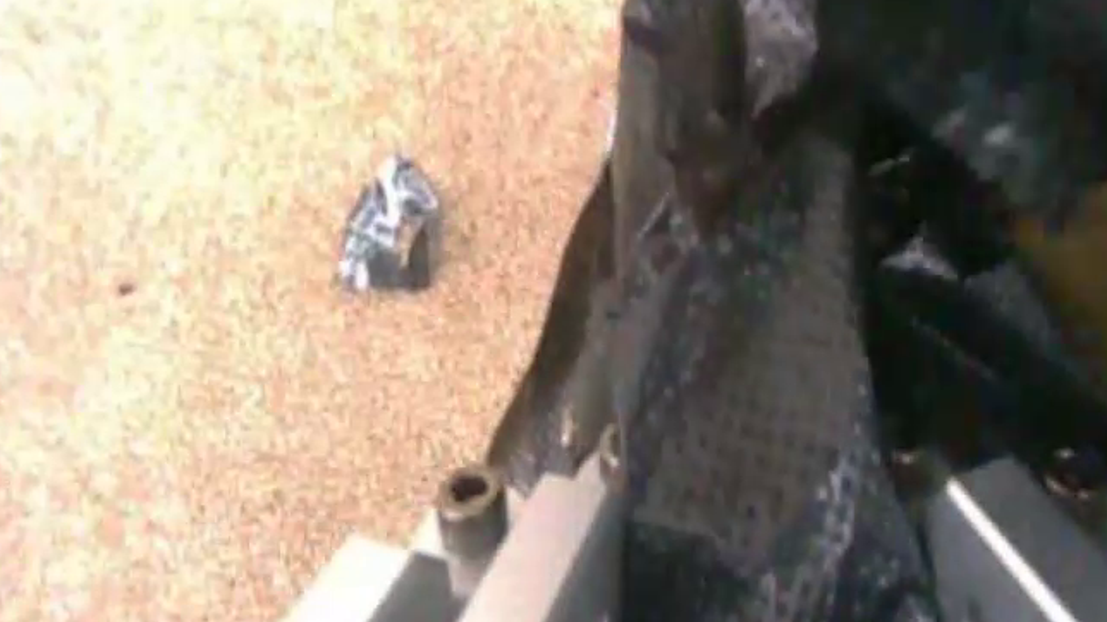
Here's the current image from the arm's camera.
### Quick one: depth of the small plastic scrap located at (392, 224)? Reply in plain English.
From the viewpoint of this photo, the small plastic scrap located at (392, 224) is 33.4 cm away.

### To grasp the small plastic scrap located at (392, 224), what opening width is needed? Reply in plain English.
In reality, the small plastic scrap located at (392, 224) is 3.5 cm wide.

